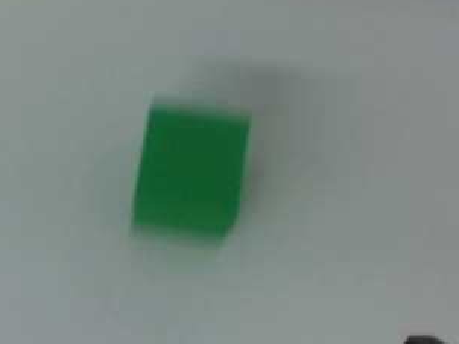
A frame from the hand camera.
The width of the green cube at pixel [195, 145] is 48 millimetres.
